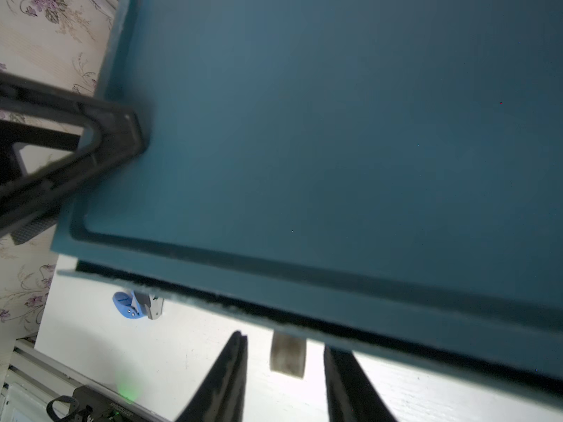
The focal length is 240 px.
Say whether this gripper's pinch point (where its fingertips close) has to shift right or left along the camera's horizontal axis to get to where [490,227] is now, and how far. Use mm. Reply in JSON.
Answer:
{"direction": "right", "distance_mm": 46}

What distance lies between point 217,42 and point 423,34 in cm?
7.3

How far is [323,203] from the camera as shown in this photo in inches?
2.70

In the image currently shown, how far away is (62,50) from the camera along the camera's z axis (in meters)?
0.490

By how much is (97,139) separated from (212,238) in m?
0.058

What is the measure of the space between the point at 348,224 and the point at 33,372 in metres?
0.622

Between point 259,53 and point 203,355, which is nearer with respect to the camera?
point 259,53

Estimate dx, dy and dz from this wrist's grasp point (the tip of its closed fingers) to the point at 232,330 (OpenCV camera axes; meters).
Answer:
(-0.060, 0.088, 0.197)

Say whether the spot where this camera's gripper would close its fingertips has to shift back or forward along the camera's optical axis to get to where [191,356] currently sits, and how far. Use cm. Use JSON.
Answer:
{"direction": "forward", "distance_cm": 21.0}

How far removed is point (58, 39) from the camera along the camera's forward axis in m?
0.485

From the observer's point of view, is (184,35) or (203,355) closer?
(184,35)

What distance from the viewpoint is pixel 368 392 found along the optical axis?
0.212ft

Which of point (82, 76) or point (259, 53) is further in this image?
point (82, 76)

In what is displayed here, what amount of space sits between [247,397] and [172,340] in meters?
0.124

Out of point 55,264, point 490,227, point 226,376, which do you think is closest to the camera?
point 490,227

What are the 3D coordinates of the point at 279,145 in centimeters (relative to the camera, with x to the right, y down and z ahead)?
(-0.1, -2.0, 7.7)

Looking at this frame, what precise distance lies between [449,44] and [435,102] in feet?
0.047

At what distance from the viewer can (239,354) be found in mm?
85

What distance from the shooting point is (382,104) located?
0.066 metres

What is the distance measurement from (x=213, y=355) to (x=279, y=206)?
11.48 inches

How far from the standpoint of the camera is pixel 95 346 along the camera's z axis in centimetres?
36.9

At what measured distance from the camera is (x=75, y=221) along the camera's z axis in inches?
3.81

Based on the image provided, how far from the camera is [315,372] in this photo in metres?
0.251

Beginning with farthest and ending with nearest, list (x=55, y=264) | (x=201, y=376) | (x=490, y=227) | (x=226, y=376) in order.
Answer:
(x=55, y=264)
(x=201, y=376)
(x=226, y=376)
(x=490, y=227)

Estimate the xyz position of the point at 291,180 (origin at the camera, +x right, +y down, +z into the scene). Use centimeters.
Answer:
(0.3, -0.9, 7.4)

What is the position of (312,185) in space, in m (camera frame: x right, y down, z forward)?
(0.009, -0.007, 0.071)

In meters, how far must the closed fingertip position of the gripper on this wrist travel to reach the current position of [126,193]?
0.085
